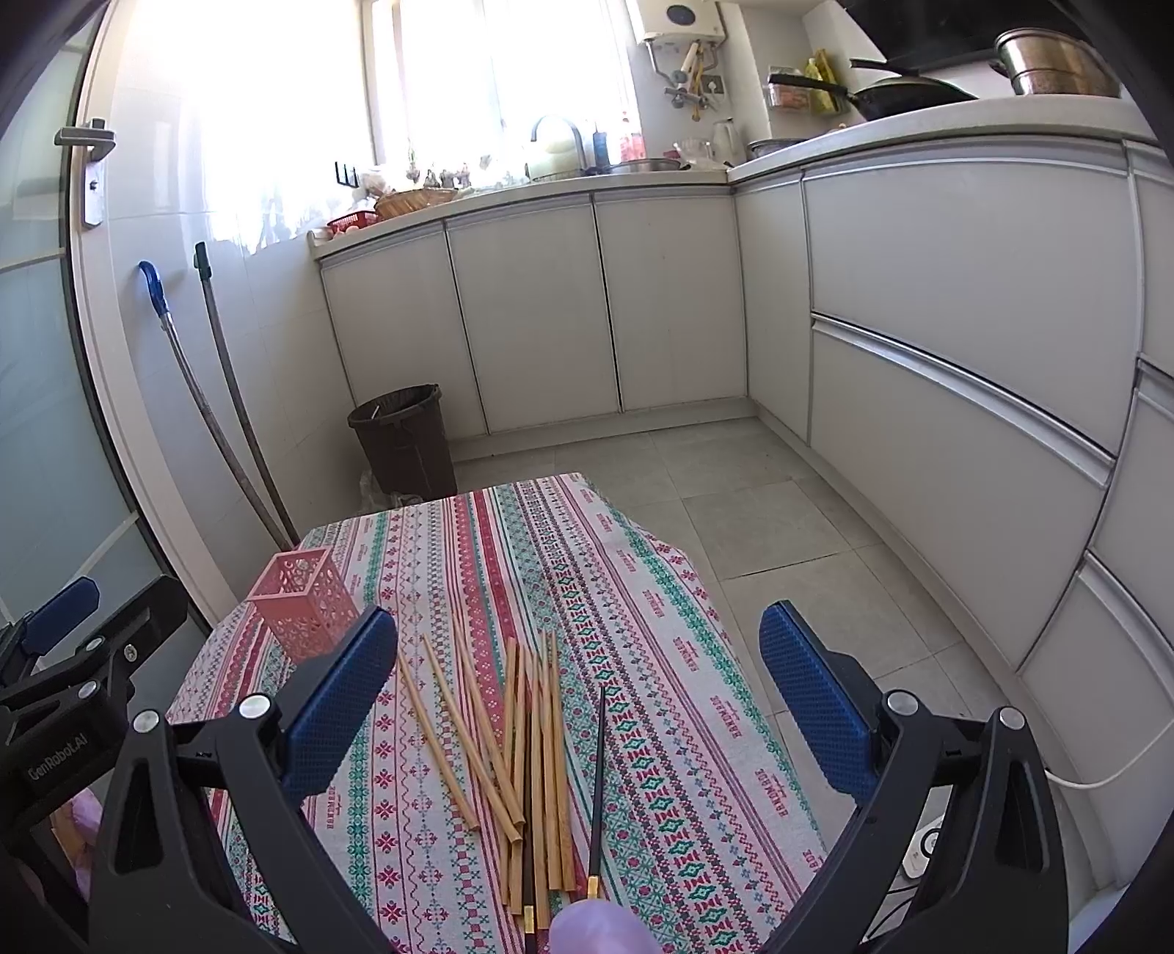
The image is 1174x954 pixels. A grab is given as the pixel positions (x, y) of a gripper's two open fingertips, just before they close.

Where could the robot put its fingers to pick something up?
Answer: [[473, 815], [535, 782]]

